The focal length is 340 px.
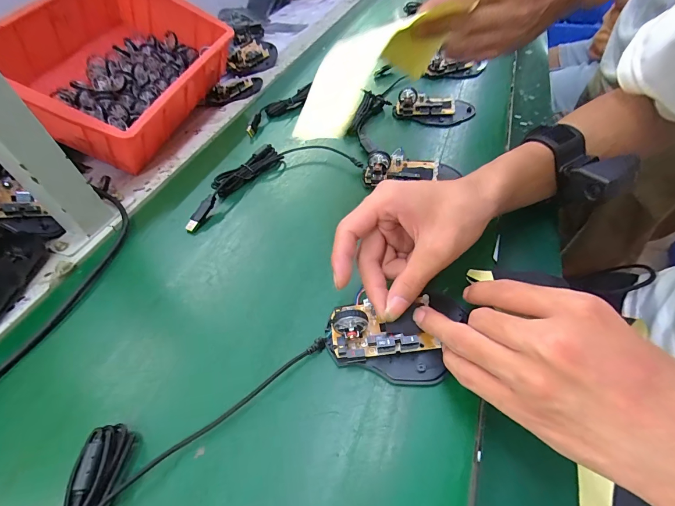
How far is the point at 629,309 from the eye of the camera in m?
0.408

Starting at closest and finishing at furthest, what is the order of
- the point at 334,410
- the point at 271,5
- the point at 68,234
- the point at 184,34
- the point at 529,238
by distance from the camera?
the point at 334,410
the point at 529,238
the point at 68,234
the point at 184,34
the point at 271,5

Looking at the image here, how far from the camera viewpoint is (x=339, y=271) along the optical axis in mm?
243

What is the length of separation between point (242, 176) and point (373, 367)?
0.275 metres

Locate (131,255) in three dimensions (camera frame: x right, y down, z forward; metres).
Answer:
(-0.215, 0.002, 0.356)

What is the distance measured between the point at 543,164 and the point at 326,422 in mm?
268

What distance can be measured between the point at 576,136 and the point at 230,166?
0.385 meters

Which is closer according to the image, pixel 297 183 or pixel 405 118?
pixel 297 183

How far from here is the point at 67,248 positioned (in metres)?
0.369

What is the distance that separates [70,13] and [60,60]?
0.065 meters

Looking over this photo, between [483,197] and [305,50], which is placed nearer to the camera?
[483,197]

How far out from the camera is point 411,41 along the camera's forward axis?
0.348 meters

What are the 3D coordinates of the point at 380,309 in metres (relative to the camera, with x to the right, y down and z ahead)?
(0.032, 0.042, 0.253)

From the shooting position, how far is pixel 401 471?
0.697 feet

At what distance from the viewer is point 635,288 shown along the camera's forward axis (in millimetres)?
411

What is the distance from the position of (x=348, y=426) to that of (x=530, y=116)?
44.9 cm

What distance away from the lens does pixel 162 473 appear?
8.56 inches

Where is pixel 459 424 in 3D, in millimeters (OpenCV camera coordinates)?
(80, 112, 222)

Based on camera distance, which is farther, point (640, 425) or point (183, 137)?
point (183, 137)

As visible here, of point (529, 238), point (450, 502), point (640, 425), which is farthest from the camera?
point (529, 238)

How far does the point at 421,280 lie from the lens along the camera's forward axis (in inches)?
9.60

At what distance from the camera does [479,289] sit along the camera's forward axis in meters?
0.228

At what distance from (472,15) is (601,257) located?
52.9cm
